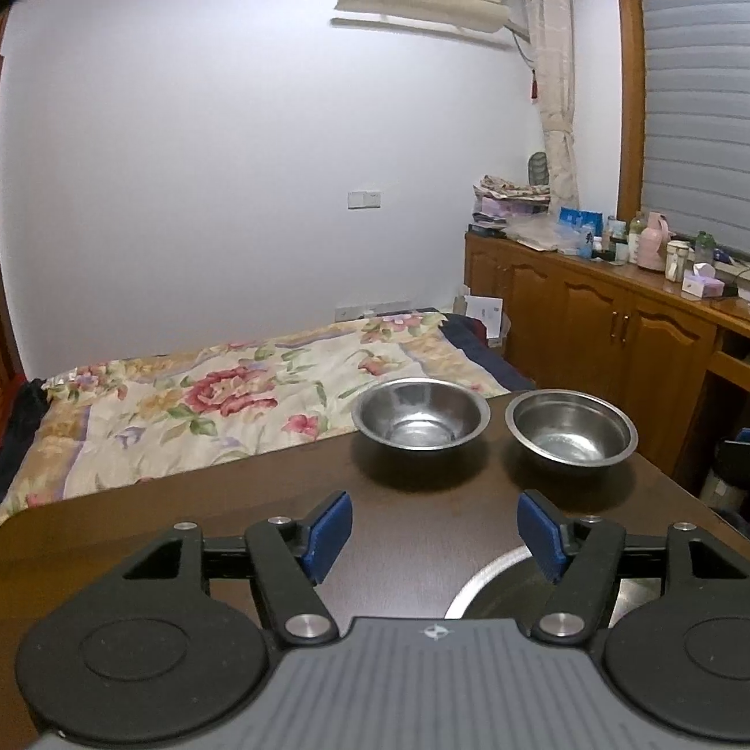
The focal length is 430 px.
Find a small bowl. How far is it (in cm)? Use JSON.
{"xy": [428, 415], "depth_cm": 46.1}
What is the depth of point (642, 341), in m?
1.37
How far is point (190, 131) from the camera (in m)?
1.41
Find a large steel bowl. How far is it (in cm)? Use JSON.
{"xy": [512, 587], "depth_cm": 23.3}
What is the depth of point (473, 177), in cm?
215.1
